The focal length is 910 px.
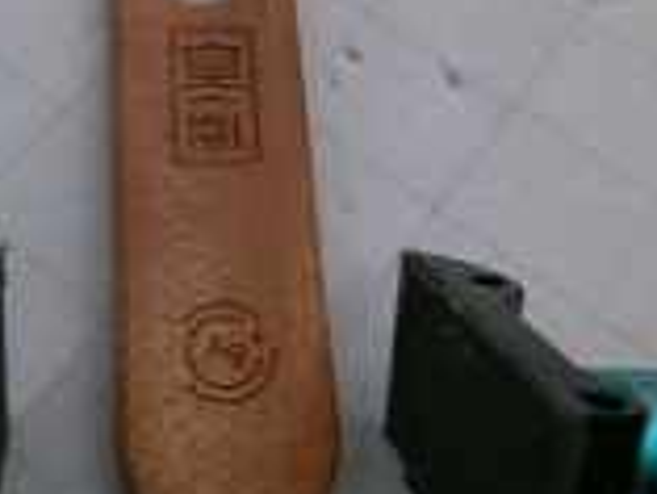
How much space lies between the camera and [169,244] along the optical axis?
0.357ft

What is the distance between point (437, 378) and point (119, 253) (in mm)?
42

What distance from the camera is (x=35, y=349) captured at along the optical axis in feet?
0.354

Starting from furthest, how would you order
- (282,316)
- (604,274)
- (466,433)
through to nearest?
(604,274)
(282,316)
(466,433)

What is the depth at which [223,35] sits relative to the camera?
0.402 feet

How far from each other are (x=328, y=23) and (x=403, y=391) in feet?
0.195

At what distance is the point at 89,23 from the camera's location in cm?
12.8

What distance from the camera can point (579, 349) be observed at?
12.4cm

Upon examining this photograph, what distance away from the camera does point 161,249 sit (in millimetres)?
108

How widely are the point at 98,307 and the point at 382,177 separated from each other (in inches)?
1.67

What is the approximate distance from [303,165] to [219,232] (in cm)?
1.5

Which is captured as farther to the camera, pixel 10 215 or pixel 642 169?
pixel 642 169

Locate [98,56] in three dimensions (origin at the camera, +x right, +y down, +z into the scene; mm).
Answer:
(-32, -27, 126)

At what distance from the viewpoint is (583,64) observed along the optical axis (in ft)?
0.464

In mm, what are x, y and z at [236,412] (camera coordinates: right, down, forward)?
(-11, 19, 102)

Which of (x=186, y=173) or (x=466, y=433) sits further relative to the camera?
(x=186, y=173)

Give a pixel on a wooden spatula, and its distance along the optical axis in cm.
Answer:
(228, 345), 10.5 cm

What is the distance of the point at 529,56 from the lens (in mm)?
140
